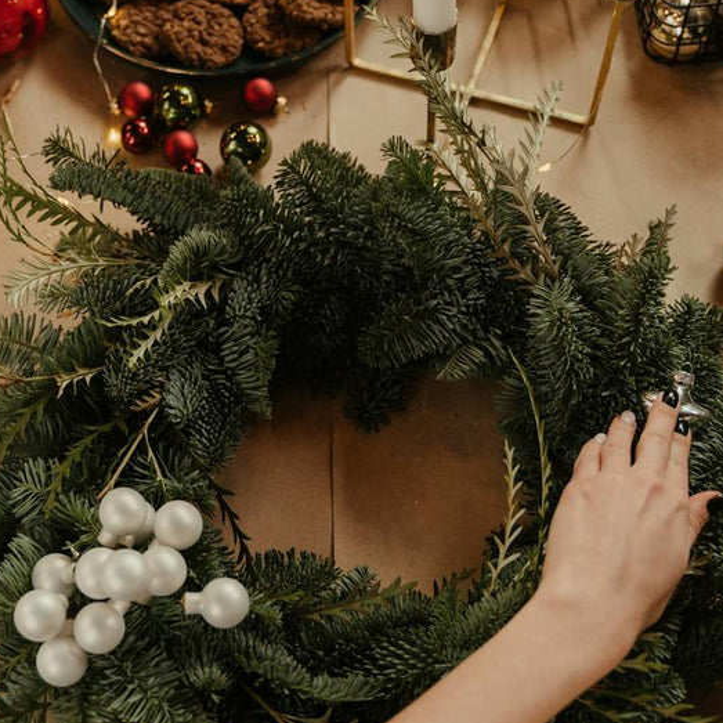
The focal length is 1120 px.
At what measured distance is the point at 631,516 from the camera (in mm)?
717

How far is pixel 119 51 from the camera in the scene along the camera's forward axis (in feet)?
3.48

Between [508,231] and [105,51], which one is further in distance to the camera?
[105,51]

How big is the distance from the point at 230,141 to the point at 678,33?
1.44 feet

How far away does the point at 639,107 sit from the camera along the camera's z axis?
3.56 ft

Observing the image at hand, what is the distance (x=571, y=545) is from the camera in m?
0.71

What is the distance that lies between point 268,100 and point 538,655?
1.99 ft

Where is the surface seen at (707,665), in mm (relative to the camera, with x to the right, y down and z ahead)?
(241, 212, 792)

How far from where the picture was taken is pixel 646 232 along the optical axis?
3.35ft

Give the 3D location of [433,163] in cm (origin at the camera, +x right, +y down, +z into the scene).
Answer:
(5, -14, 80)

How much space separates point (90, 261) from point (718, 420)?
0.46 metres

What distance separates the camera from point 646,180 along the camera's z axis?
1.05 meters

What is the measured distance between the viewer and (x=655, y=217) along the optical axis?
3.40ft

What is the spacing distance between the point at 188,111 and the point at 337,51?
174 millimetres

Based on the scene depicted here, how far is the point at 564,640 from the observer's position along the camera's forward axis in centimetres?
67

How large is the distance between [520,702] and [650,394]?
0.25m

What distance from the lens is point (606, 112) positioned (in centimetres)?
108

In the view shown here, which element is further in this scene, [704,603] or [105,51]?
[105,51]

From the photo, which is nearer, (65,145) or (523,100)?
(65,145)

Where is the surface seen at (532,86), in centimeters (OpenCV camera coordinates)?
(17, -27, 110)

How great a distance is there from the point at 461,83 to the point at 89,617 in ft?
2.12
